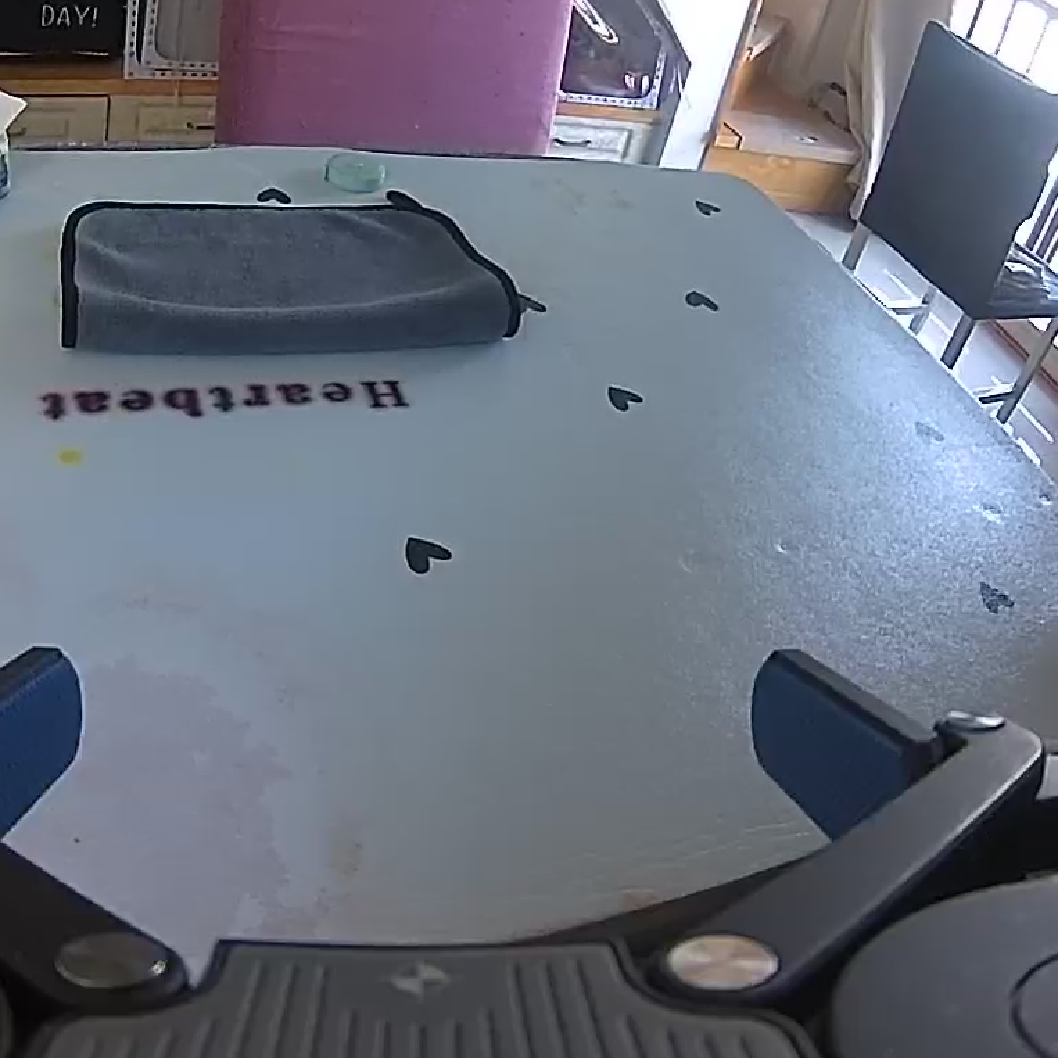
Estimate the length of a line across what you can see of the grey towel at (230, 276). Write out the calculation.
Actual size ~ 29.3 cm
Endpoints: (62, 281), (500, 269)
Apparent size = sqrt((500 - 62)**2 + (281 - 269)**2) = 438 px
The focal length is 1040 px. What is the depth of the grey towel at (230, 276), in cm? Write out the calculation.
Distance = focal length * actual size / apparent size = 1040 * 29.3 / 438 = 69.6 cm
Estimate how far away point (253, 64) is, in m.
1.974
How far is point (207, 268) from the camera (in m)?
0.691
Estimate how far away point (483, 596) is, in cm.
51.6
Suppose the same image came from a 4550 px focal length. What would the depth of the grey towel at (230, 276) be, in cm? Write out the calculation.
Distance = focal length * actual size / apparent size = 4550 * 29.3 / 438 = 304.4 cm
